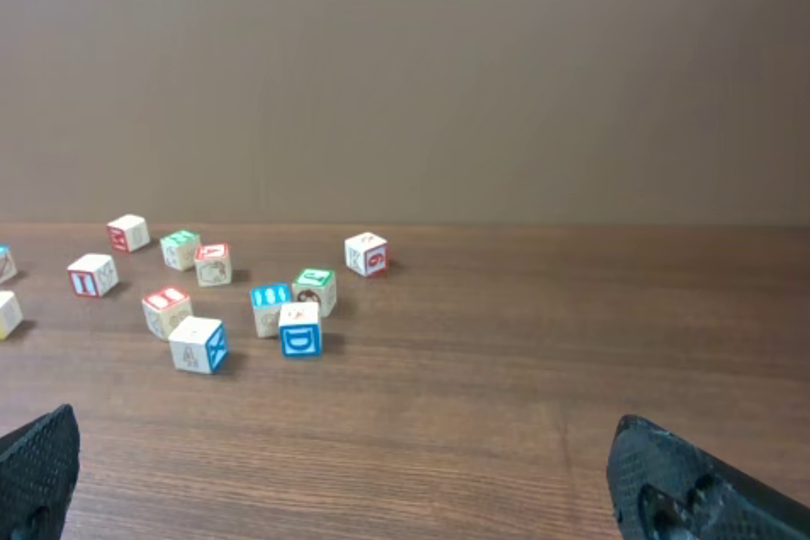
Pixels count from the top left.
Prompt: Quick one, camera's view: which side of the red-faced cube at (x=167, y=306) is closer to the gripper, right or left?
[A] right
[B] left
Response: A

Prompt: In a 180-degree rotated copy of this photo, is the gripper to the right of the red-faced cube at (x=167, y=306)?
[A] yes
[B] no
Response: B

